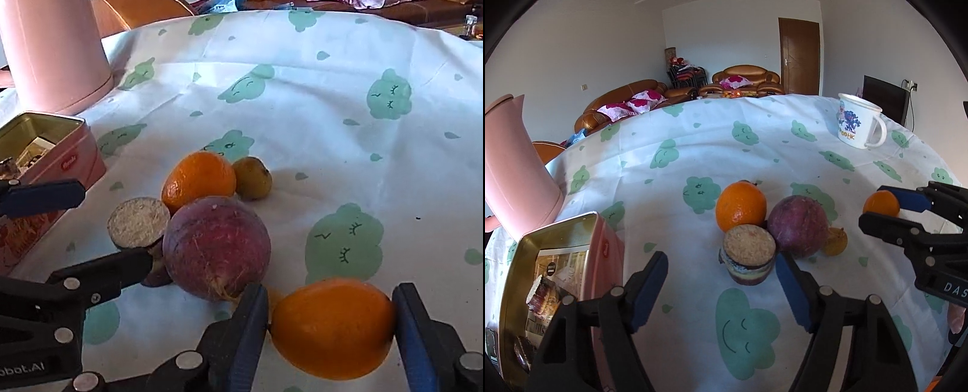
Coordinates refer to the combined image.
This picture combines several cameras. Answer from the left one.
The distance from the small fruit located at column 332, row 329 to the spot at pixel column 311, row 1 is 92 in.
Of the two, the small fruit located at column 332, row 329 and the spot at pixel column 273, row 141, the one nearest the camera is the small fruit located at column 332, row 329.
Between the spot at pixel column 125, row 229 and the spot at pixel column 273, row 141, the distance is 6 in.
The depth at the spot at pixel column 311, row 1 is 80 in.
The spot at pixel column 325, row 80 appears at a camera distance of 13 in.
Comparing how far the spot at pixel column 460, row 1 and the spot at pixel column 264, row 43 are from the camera, the nearer is the spot at pixel column 264, row 43.
The depth at the spot at pixel column 205, row 353 is 3 in.
